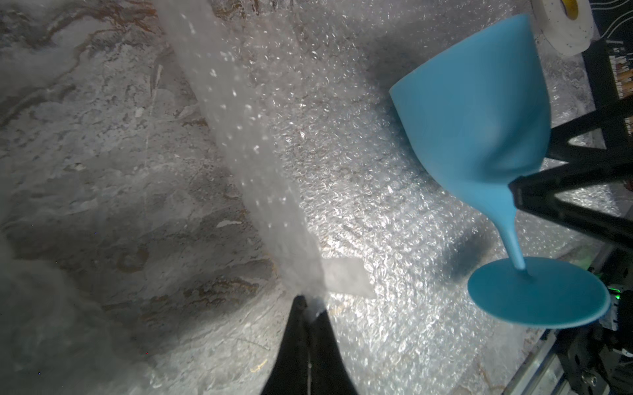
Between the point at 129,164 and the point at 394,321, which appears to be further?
the point at 394,321

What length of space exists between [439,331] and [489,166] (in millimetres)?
129

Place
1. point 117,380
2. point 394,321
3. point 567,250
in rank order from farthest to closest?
point 567,250, point 394,321, point 117,380

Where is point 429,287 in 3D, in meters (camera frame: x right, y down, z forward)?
(0.095, 0.075, 0.180)

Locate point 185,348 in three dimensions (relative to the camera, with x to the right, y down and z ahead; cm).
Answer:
(-7.1, 8.4, 12.4)

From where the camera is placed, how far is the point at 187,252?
0.13 m

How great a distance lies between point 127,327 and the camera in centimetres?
11.6

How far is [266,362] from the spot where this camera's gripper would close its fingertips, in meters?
0.07

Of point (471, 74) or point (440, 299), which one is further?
point (440, 299)

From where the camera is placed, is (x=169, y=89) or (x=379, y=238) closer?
(x=169, y=89)

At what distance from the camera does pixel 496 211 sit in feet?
0.49

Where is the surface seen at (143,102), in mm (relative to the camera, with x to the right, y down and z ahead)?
(-98, -47, 129)

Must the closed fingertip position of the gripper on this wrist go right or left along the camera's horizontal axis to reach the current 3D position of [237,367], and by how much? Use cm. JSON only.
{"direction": "left", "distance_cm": 4.5}

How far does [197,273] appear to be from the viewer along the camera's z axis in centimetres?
12.9

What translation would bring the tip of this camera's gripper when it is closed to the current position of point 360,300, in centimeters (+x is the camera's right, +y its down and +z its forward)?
(3.4, 2.5, 6.4)

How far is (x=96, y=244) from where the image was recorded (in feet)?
0.38

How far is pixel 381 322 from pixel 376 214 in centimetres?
7.4

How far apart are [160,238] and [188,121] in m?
0.07

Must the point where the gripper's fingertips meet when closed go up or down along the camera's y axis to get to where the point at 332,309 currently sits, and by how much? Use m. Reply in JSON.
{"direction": "down", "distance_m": 0.027}

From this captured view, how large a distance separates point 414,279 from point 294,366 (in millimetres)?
145

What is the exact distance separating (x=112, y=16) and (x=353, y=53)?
6.24 inches

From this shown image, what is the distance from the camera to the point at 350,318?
0.15 m

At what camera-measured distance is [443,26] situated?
8.73 inches

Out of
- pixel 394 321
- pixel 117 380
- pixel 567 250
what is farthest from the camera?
pixel 567 250

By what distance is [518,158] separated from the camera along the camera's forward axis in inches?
5.20

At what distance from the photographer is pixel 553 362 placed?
8.86 inches

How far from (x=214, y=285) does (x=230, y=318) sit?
0.069 feet
